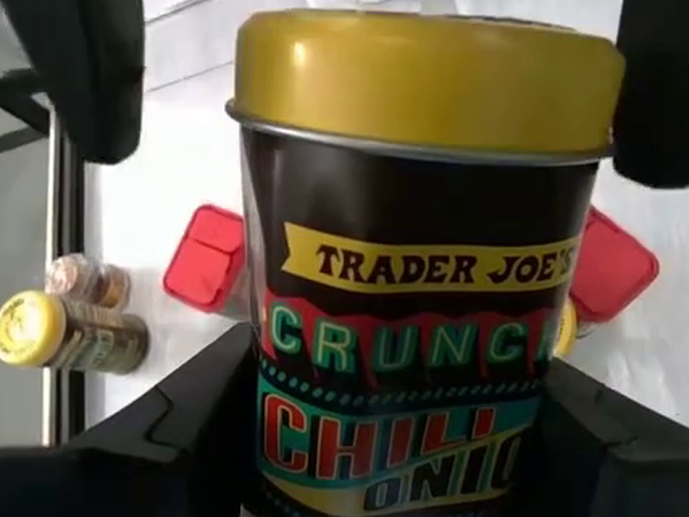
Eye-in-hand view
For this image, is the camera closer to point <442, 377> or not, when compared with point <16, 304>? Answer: Yes
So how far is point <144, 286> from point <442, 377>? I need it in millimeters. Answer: Approximately 411 millimeters
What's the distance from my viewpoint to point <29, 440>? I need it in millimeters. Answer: Approximately 1428 millimeters
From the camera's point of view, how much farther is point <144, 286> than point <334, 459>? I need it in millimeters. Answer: Approximately 367 millimeters
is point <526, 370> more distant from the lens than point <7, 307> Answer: No
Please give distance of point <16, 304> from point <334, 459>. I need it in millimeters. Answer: Approximately 336 millimeters
